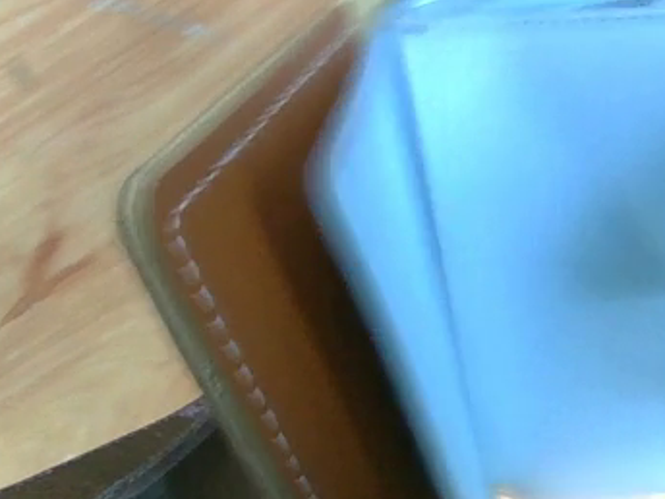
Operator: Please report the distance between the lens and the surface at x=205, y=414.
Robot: The camera sees the surface at x=205, y=414 at a depth of 4.6 inches.
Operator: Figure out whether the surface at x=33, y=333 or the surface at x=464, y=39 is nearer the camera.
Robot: In the depth comparison of the surface at x=464, y=39 and the surface at x=33, y=333, the closer one is the surface at x=464, y=39.
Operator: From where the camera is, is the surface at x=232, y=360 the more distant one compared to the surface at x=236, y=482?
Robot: no
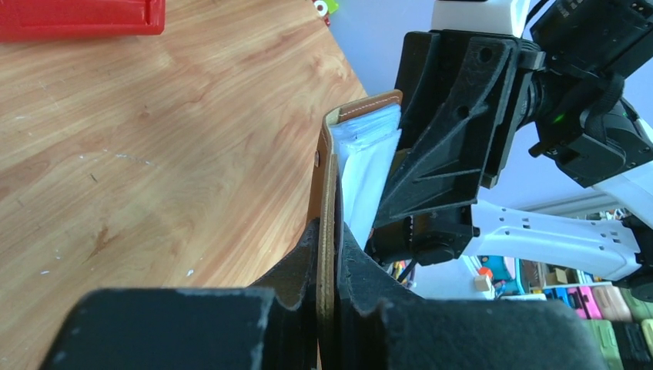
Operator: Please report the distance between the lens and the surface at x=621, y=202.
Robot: The camera sees the surface at x=621, y=202 at a depth of 12.6 inches.
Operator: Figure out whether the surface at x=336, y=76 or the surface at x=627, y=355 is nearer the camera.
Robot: In the depth comparison of the surface at x=627, y=355 and the surface at x=336, y=76, the closer one is the surface at x=336, y=76.
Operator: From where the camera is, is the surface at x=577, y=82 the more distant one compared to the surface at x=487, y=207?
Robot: no
